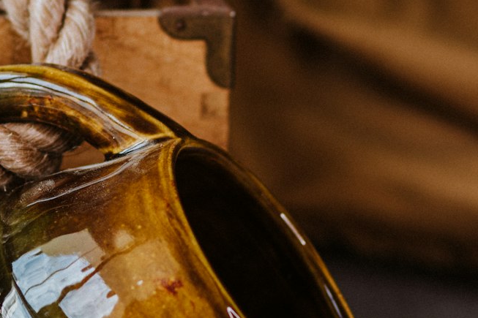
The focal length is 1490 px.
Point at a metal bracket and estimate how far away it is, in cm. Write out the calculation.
Pixel: (208, 30)
Edges: (187, 5), (233, 82)
Span in pixels = sqrt((233 - 187)**2 + (82 - 5)**2) = 90 px
Actual span ~ 2.3 cm
Depth = focal length * actual span / span in pixels = 1490 * 2.3 / 90 = 38.1 cm
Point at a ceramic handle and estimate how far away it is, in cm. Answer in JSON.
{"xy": [4, 107], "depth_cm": 34.4}
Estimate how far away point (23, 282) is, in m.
0.326
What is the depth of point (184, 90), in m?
0.385
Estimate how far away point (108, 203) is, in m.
0.326
